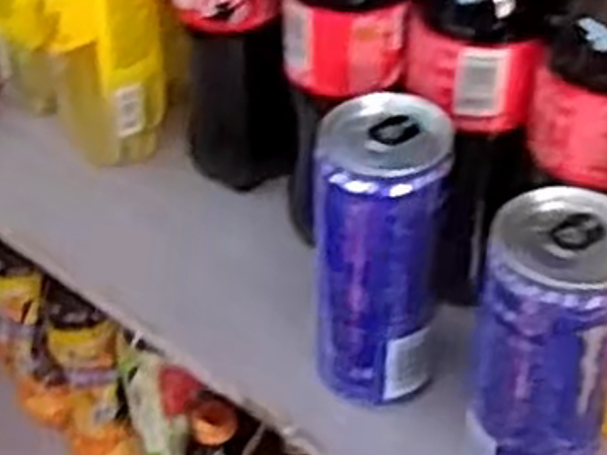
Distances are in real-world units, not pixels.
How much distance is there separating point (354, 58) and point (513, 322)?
6.31 inches

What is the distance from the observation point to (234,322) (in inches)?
27.64

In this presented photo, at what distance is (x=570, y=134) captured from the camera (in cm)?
50.5

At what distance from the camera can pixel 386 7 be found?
1.773ft

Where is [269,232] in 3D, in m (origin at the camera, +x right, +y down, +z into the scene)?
(-0.020, 0.003, 0.706)

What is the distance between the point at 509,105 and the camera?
53.0cm

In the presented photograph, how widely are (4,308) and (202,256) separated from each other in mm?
222

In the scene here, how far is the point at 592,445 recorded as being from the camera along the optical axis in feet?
1.62

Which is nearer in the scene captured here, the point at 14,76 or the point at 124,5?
the point at 124,5

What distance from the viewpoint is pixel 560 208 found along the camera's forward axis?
1.495ft

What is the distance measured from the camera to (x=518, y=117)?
534 mm

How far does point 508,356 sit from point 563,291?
0.151ft

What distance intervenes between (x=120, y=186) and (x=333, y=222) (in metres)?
0.23

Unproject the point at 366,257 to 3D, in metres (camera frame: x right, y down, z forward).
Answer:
(0.026, 0.013, 0.507)

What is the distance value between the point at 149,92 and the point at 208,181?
0.224ft

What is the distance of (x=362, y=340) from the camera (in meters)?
0.55

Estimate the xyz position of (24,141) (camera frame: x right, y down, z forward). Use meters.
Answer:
(-0.171, -0.053, 0.716)

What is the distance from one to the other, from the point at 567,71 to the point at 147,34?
0.25m

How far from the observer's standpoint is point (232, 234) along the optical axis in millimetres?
705
